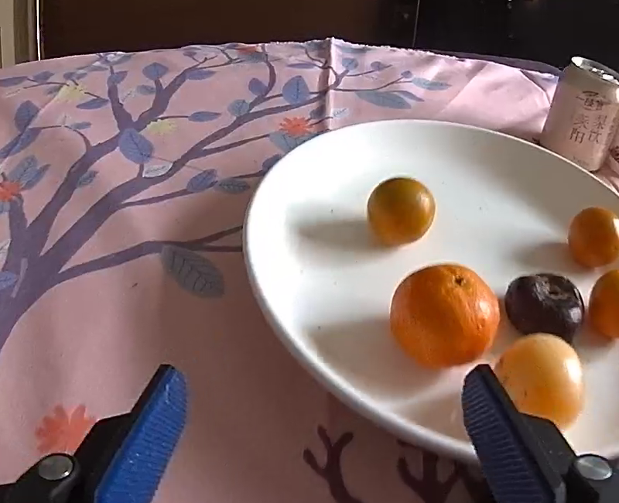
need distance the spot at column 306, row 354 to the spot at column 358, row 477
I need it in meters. 0.054m
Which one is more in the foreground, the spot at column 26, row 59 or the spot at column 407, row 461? the spot at column 407, row 461
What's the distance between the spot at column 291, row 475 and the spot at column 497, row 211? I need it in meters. 0.218m
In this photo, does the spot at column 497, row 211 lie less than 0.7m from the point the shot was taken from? yes
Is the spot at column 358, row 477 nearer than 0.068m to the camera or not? no
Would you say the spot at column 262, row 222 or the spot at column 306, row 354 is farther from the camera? the spot at column 262, row 222
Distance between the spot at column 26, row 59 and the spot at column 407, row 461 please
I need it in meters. 1.080m
